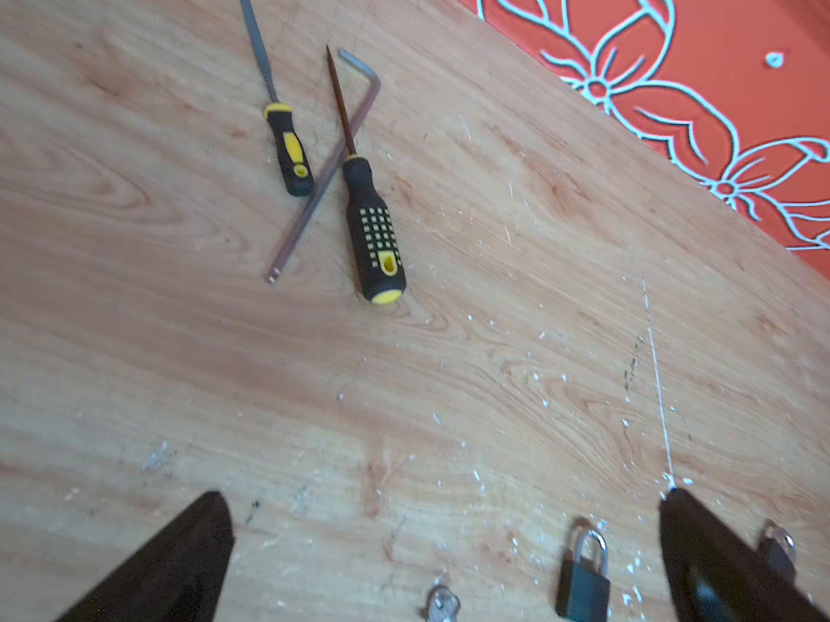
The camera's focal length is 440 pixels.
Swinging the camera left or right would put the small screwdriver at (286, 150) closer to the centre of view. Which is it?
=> Left
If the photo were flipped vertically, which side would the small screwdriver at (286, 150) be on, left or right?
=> Left
